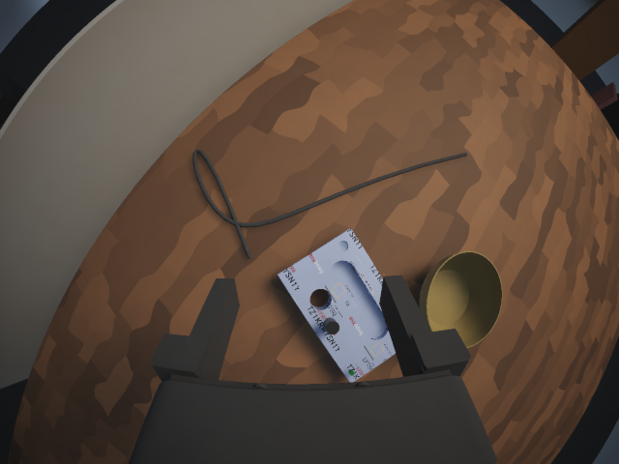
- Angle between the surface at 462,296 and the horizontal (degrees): 0
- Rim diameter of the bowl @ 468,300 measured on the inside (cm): 10.8
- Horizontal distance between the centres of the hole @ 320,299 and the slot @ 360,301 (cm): 4.2
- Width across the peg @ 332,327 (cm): 1.4
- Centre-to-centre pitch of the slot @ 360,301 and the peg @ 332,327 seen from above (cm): 4.0
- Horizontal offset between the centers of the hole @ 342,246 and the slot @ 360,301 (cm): 6.2
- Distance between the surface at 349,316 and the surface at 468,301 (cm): 16.7
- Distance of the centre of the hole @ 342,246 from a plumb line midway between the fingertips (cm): 5.7
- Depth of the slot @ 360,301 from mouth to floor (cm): 0.9
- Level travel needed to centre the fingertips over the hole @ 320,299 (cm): 3.0
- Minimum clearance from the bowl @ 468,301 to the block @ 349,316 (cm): 1.4
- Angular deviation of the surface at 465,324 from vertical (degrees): 37
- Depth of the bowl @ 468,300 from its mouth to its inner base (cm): 4.5
